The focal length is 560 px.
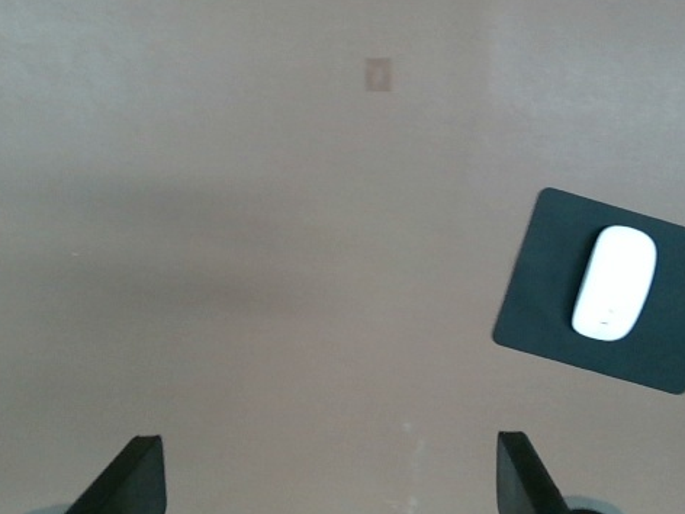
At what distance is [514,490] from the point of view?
132 mm

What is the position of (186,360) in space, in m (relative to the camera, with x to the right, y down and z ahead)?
(-0.158, 0.105, 0.586)

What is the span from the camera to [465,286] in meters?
0.547

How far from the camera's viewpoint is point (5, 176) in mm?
560

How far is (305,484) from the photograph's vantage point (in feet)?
1.987

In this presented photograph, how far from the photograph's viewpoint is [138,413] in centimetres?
60.3

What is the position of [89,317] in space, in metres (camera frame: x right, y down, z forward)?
(-0.256, 0.060, 0.584)

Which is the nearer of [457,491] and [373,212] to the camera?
[373,212]

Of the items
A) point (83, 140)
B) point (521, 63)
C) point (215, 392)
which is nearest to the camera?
point (521, 63)

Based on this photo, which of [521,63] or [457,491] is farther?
[457,491]

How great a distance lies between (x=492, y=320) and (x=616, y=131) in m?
0.213

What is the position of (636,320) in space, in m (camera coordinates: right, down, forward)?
(0.289, 0.062, 0.541)

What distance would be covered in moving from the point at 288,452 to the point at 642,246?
40.6 centimetres

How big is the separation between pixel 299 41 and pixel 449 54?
13.8 cm

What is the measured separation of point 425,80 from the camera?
0.510 meters

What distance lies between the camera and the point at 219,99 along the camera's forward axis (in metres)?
0.528

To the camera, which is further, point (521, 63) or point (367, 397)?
point (367, 397)

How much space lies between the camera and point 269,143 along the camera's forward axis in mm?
533

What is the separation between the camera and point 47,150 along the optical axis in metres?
0.552

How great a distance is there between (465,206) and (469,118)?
0.273ft

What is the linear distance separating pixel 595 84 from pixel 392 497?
460mm

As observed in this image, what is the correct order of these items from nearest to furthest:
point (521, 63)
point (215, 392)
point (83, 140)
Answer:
point (521, 63) < point (83, 140) < point (215, 392)

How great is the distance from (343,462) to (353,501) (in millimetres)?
47
